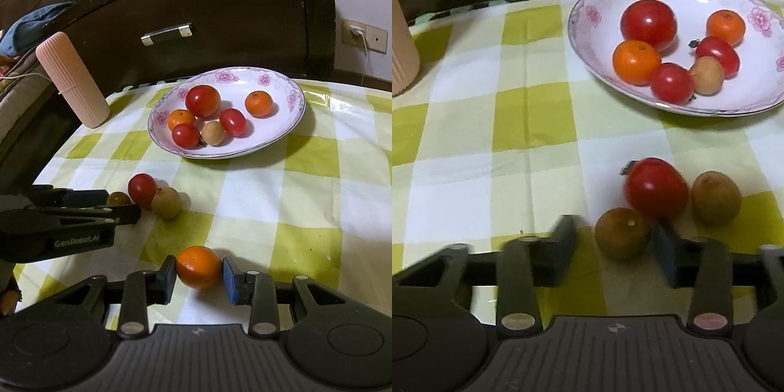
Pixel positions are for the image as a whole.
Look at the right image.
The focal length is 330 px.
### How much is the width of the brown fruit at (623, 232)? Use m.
0.027 m.

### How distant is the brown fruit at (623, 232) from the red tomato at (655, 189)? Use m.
0.028 m.

